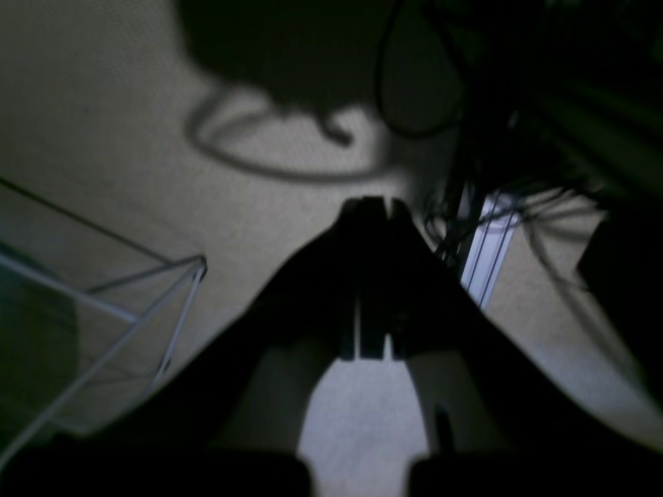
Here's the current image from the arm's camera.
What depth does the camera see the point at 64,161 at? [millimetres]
747 mm
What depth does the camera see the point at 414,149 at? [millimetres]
563 mm
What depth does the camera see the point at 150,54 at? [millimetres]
602 mm
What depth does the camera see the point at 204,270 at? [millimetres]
795 mm
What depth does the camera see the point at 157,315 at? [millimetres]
848 mm
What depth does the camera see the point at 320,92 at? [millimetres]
561 mm
